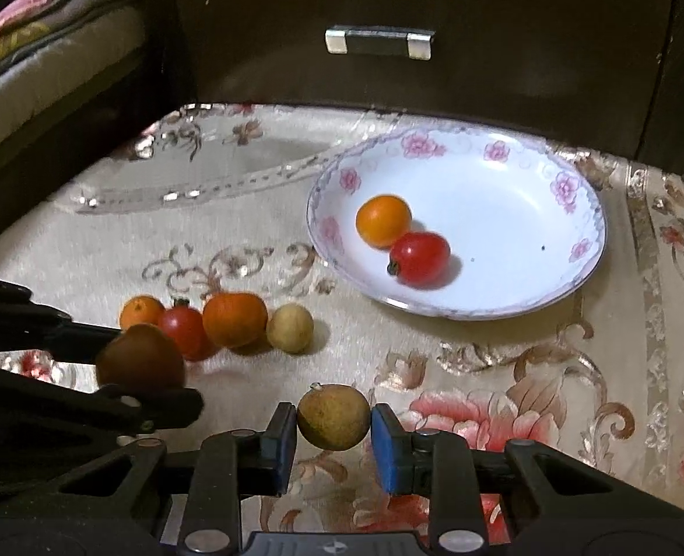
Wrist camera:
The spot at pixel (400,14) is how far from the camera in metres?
0.292

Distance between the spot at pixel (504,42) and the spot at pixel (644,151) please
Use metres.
0.141

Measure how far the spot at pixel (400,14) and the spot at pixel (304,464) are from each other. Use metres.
0.318

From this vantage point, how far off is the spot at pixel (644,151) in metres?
0.273

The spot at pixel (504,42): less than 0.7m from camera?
Yes

